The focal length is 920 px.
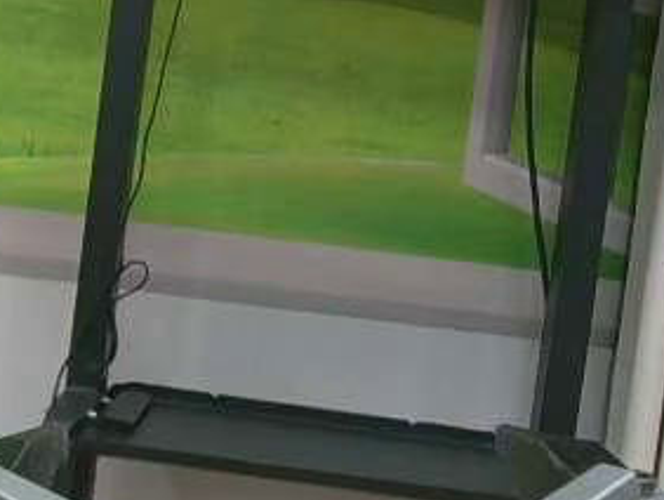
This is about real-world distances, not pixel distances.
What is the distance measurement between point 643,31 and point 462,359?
1.474 ft

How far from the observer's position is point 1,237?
1.106 m

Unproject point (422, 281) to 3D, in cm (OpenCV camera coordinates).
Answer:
(10.9, 3.9, 115.7)

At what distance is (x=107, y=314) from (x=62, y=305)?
0.146 metres

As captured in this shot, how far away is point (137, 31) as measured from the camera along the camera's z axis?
983mm

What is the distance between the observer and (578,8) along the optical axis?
1151 millimetres

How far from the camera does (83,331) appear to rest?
0.997 m

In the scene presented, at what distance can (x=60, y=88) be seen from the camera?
1.101m

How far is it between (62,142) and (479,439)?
60.8cm

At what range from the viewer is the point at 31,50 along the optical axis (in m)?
1.095

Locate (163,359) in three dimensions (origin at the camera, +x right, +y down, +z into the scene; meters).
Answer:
(-0.211, 0.137, 1.137)

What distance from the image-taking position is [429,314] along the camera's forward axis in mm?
1160

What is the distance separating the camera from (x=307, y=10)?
1.122 m

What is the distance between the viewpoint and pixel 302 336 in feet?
3.769

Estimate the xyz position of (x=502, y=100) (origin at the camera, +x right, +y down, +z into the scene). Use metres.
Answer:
(0.206, -0.184, 1.151)

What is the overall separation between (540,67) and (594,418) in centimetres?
43.3

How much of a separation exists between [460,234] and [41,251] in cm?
51.8

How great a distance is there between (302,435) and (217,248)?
279 millimetres
